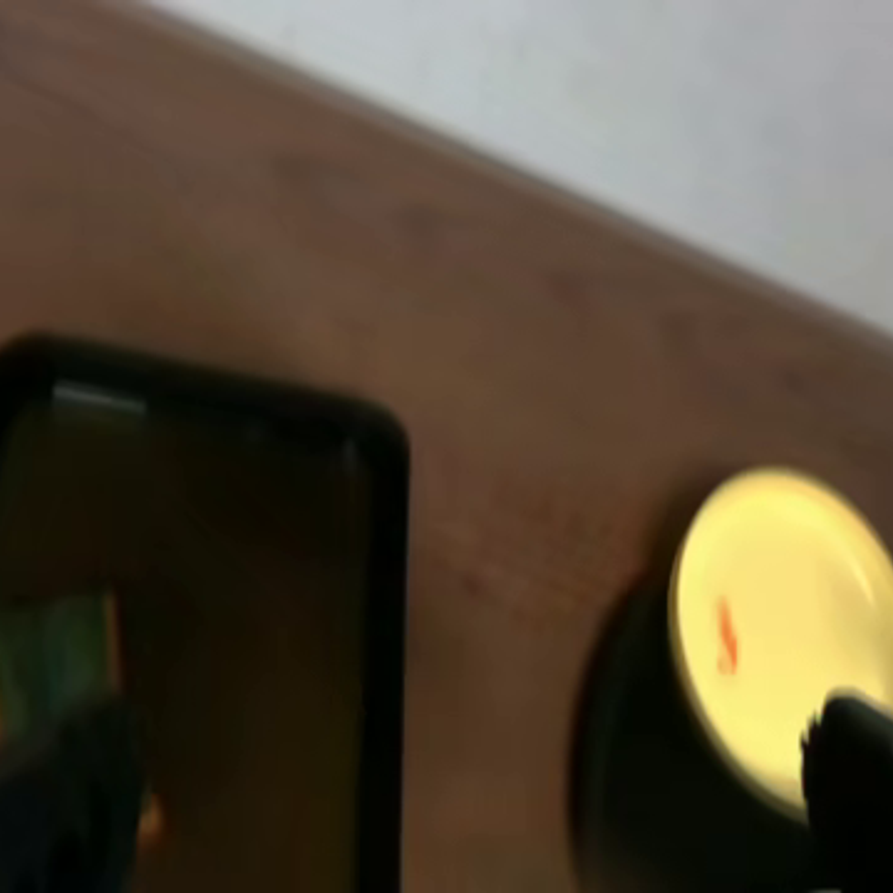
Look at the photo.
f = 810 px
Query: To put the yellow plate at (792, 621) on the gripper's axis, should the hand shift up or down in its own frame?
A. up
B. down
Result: B
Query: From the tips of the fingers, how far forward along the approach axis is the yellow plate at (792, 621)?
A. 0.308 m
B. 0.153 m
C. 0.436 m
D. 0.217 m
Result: A
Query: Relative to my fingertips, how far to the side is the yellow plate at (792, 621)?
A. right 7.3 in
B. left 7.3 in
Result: A
